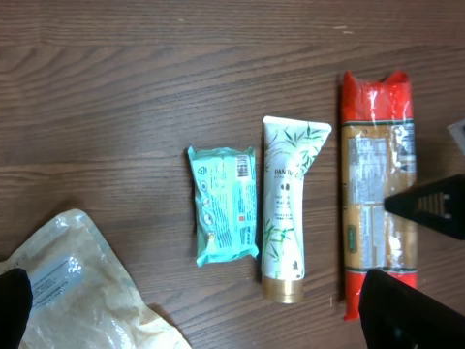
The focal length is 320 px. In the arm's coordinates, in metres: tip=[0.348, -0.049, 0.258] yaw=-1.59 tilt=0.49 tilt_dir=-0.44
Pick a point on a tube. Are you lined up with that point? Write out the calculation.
Tube: at (295, 137)
Going straight down, the gripper lands at: (139, 202)
Error right in the picture ~ 0.174 m
Error up in the picture ~ 0.075 m
Picture right, in the arm's axes = (cos(yaw), sin(yaw)) = (cos(-1.59), sin(-1.59)) = (-0.019, -1.000)
Picture up, in the arm's axes = (-sin(yaw), cos(yaw)) = (1.000, -0.019)
Move = error right * picture right + error up * picture up = 0.174 * (-0.019, -1.000) + 0.075 * (1.000, -0.019) = (0.072, -0.175) m
Goal = tip + move = (0.348, -0.049) + (0.072, -0.175) = (0.420, -0.224) m
Distance to move = sqrt(0.072**2 + (-0.175)**2) = 0.189 m
Lined up (within 0.02 m)? 0.189 >= 0.02, so no
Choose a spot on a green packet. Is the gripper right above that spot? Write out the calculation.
Green packet: at (224, 165)
Going straight down, the gripper lands at: (139, 202)
Error right in the picture ~ 0.090 m
Error up in the picture ~ 0.042 m
Picture right, in the arm's axes = (cos(yaw), sin(yaw)) = (cos(-1.59), sin(-1.59)) = (-0.019, -1.000)
Picture up, in the arm's axes = (-sin(yaw), cos(yaw)) = (1.000, -0.019)
Move = error right * picture right + error up * picture up = 0.090 * (-0.019, -1.000) + 0.042 * (1.000, -0.019) = (0.040, -0.091) m
Goal = tip + move = (0.348, -0.049) + (0.040, -0.091) = (0.388, -0.140) m
Distance to move = sqrt(0.040**2 + (-0.091)**2) = 0.099 m
Lined up (within 0.02 m)? 0.099 >= 0.02, so no
